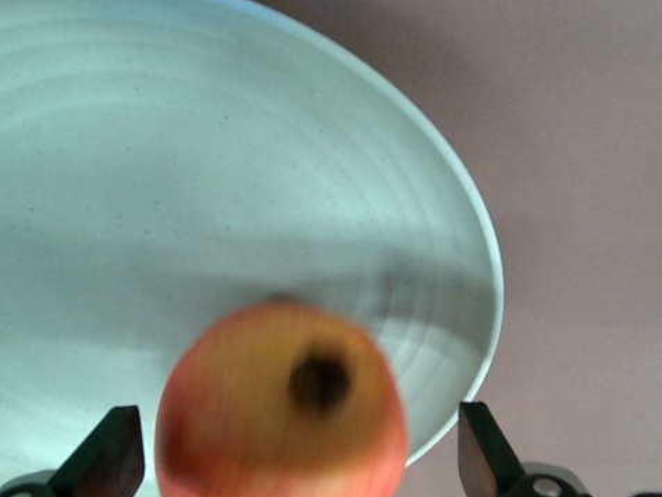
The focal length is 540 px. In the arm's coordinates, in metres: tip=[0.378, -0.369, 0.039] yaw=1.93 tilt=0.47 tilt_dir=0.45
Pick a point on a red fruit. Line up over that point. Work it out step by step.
Red fruit: at (284, 428)
Going straight down, the gripper lands at: (301, 430)
Gap right in the image ≈ -0.005 m
Gap up in the image ≈ 0.016 m
Image right, in the arm's axes = (cos(yaw), sin(yaw)) = (cos(1.93), sin(1.93)) = (-0.352, 0.936)
Image up, in the arm's axes = (-sin(yaw), cos(yaw)) = (-0.936, -0.352)
Move = gap right × image right + gap up × image up = -0.005 × (-0.352, 0.936) + 0.016 × (-0.936, -0.352) = (-0.013, -0.010) m
Goal = tip + move = (0.378, -0.369) + (-0.013, -0.010) = (0.365, -0.379) m
Distance to move = √((-0.013)² + (-0.010)²) = 0.016 m
Lined up to begin with (within 0.02 m)? 0.016 < 0.02, so yes
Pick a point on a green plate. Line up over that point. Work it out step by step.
Green plate: at (71, 203)
Going straight down, the gripper lands at: (301, 430)
Gap right in the image ≈ -0.066 m
Gap up in the image ≈ 0.060 m
Image right, in the arm's axes = (cos(yaw), sin(yaw)) = (cos(1.93), sin(1.93)) = (-0.352, 0.936)
Image up, in the arm's axes = (-sin(yaw), cos(yaw)) = (-0.936, -0.352)
Move = gap right × image right + gap up × image up = -0.066 × (-0.352, 0.936) + 0.060 × (-0.936, -0.352) = (-0.033, -0.083) m
Goal = tip + move = (0.378, -0.369) + (-0.033, -0.083) = (0.345, -0.452) m
Distance to move = √((-0.033)² + (-0.083)²) = 0.089 m
Lined up to begin with (within 0.02 m)? 0.089 ≥ 0.02, so no
